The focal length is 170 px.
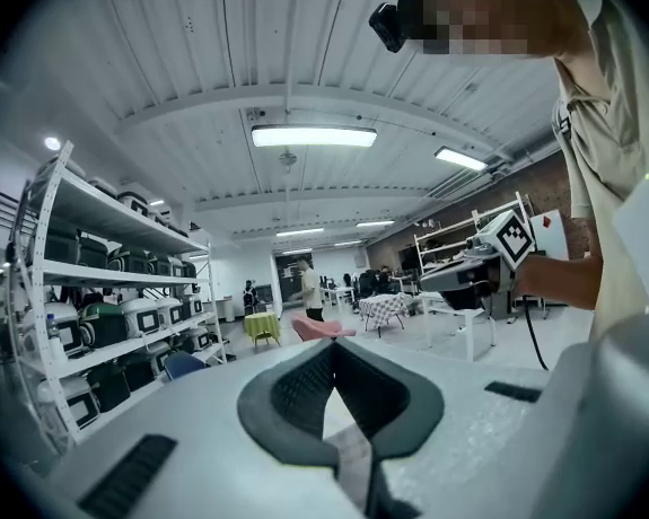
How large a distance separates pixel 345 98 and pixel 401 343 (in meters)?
3.255

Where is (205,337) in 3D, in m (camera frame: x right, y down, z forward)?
(-1.520, 1.016, 1.852)

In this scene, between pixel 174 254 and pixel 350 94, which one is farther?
pixel 174 254

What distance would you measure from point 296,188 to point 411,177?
7.817 ft

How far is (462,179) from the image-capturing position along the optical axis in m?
2.877

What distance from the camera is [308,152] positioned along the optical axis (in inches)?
83.03

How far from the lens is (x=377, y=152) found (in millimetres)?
2259

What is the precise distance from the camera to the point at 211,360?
2.060 meters

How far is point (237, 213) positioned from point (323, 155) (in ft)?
7.894

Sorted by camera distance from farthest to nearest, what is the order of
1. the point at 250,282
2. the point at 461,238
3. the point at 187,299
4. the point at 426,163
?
the point at 250,282
the point at 461,238
the point at 426,163
the point at 187,299

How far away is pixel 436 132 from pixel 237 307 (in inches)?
248.43

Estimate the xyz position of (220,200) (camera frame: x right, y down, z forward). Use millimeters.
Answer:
(-1900, -1066, 2749)

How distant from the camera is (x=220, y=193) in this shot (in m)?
2.635

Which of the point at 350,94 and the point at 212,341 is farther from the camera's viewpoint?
the point at 212,341

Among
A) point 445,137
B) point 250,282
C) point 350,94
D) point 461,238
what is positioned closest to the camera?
point 350,94

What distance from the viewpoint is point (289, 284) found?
5.488 metres

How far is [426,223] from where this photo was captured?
4288 millimetres

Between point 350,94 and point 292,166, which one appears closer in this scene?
point 350,94

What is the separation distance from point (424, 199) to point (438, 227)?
850mm

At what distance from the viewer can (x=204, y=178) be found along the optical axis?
2.137 meters

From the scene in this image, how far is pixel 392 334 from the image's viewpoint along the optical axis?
9.556 feet

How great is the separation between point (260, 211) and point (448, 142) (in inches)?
152.77

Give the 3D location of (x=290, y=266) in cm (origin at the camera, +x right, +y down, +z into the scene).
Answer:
(-109.8, 24.1, 547.3)
